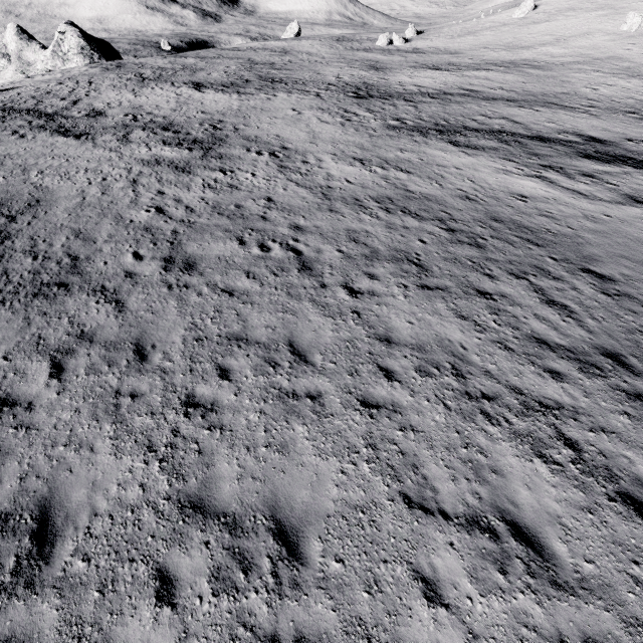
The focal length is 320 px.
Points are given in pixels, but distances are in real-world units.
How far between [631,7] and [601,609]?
97.3 m

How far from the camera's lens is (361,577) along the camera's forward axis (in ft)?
16.8

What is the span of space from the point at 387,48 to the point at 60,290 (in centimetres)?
8560

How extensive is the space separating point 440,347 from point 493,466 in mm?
3166

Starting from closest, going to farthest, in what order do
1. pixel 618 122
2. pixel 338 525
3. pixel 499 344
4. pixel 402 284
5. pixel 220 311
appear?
pixel 338 525, pixel 499 344, pixel 220 311, pixel 402 284, pixel 618 122

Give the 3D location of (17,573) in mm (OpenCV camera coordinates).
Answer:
(-4823, 3994, 5102)

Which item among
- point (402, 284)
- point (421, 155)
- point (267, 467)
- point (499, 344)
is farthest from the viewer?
point (421, 155)

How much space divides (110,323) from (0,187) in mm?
13871

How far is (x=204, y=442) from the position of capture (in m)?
6.68

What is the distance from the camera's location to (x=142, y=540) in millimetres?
5438

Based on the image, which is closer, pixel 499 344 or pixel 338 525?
pixel 338 525

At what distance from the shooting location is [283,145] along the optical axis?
21.7 meters

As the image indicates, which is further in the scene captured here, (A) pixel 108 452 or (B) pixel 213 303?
(B) pixel 213 303

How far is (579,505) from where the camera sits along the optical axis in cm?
589

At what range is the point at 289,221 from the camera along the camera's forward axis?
1377cm

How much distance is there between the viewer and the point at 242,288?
34.1ft

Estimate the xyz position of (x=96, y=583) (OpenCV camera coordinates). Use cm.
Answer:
(-351, 409, 502)

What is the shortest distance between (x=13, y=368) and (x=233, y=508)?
22.5 feet

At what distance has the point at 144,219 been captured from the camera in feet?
45.2

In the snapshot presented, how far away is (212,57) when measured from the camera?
58.6 meters

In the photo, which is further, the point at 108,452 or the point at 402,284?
the point at 402,284

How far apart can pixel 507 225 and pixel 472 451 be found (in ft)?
35.9

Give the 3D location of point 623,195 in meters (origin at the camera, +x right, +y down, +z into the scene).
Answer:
(15.16, -6.33, 16.14)
